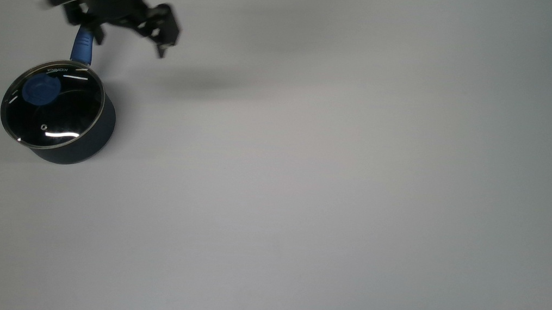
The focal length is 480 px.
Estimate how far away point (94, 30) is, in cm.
68.6
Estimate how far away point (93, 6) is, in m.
0.586
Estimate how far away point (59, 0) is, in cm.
53.0
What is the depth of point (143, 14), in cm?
63.0
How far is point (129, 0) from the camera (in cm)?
58.8
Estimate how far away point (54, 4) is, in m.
0.531
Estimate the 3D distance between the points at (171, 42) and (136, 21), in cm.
5.3
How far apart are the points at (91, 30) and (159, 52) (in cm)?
9.5
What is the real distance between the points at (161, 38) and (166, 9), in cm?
5.5
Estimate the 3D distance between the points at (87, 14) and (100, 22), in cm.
4.3
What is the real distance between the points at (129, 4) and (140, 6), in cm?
2.6
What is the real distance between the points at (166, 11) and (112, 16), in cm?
6.8
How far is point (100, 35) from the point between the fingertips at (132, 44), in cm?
4.5
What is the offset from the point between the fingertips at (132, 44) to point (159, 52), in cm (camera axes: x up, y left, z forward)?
-1.4, -4.4, -1.4
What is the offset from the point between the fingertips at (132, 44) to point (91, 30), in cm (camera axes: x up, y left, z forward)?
1.3, 4.3, -4.3
